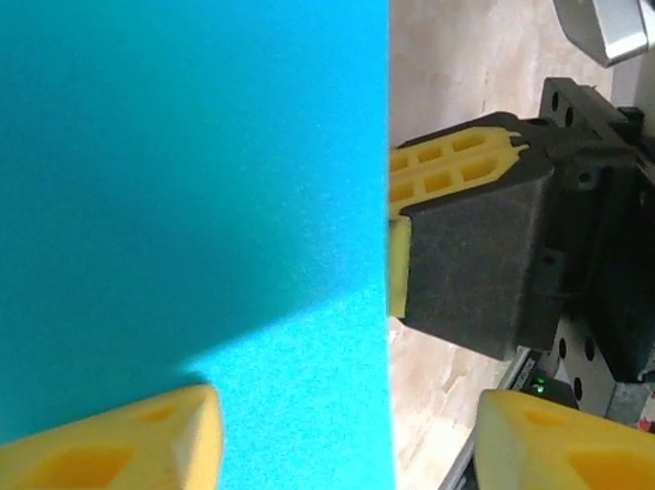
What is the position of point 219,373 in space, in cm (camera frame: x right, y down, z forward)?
(-1.9, 2.3, 10.0)

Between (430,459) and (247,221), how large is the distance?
0.861ft

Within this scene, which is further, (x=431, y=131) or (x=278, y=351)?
(x=431, y=131)

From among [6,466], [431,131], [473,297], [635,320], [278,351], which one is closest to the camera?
[6,466]

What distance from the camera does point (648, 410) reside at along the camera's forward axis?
0.457 feet

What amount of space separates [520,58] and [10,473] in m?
0.299

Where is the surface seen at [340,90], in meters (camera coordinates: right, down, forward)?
(0.002, -0.026, 0.092)

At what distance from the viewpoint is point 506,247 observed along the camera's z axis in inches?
5.52

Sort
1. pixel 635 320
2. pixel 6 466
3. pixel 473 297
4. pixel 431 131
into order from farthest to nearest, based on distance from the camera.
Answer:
pixel 431 131 > pixel 473 297 > pixel 635 320 > pixel 6 466

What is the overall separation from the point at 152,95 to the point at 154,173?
0.012 metres

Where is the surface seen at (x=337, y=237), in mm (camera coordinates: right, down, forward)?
(2, -1, 101)

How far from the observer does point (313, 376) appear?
11.0cm

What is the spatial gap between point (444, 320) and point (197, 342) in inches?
3.16

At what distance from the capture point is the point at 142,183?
0.272ft

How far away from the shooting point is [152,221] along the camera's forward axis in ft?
0.281

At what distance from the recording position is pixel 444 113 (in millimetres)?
234

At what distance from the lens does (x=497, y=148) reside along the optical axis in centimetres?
15.1

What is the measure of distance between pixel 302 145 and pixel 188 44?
0.95 inches

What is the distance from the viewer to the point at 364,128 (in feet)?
0.317

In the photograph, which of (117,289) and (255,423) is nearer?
(117,289)

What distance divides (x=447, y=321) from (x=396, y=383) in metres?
0.107

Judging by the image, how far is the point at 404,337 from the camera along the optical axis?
0.818 ft

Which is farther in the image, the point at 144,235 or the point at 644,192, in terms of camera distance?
the point at 644,192
